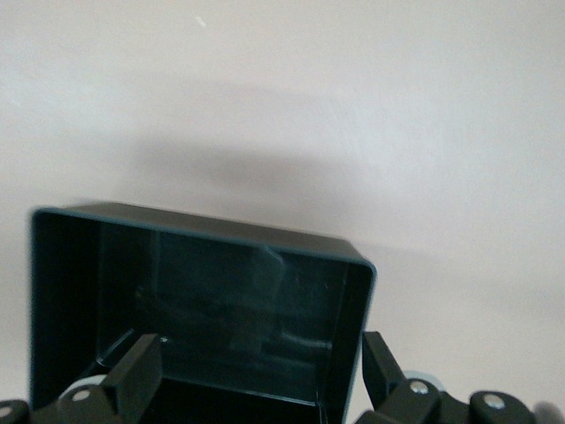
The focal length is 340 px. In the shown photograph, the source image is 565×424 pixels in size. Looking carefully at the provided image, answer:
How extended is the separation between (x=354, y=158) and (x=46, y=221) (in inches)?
12.29

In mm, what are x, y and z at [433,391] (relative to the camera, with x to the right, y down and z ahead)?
(44, 53, 101)

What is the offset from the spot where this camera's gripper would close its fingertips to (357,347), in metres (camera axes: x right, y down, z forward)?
(0.077, 0.062, 0.144)

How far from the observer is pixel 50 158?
1.341 ft

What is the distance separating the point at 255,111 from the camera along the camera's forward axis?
1.244 ft

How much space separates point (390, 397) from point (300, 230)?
0.298m

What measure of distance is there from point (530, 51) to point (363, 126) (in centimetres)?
18.1

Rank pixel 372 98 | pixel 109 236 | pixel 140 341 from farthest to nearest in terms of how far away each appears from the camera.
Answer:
pixel 109 236
pixel 372 98
pixel 140 341

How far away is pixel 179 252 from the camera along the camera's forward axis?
39.5 cm

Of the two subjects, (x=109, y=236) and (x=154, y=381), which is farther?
(x=109, y=236)

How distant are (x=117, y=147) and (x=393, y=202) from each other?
0.325m

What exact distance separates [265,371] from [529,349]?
1.026ft

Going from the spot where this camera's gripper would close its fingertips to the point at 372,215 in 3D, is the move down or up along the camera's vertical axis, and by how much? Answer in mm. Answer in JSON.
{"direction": "up", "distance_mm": 58}

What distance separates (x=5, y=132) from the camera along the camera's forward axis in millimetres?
408

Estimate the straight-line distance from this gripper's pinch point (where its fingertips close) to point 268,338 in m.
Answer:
0.259

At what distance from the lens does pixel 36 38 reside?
386mm

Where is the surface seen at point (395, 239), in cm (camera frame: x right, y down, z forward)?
(12.6, 3.0, 39.0)

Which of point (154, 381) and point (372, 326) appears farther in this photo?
point (372, 326)

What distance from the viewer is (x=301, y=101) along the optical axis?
37.3cm

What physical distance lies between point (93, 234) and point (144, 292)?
8.9cm

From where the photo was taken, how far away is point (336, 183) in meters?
0.385

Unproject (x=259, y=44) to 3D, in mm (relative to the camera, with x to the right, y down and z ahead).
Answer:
(-27, -182, 367)

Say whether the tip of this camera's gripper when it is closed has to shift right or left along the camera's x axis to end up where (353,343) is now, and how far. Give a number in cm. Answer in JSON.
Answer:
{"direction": "right", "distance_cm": 7.6}

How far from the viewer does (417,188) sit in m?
0.378

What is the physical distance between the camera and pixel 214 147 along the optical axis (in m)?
0.390

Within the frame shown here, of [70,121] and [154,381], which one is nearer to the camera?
[154,381]

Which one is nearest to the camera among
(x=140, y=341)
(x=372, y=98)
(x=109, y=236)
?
(x=140, y=341)
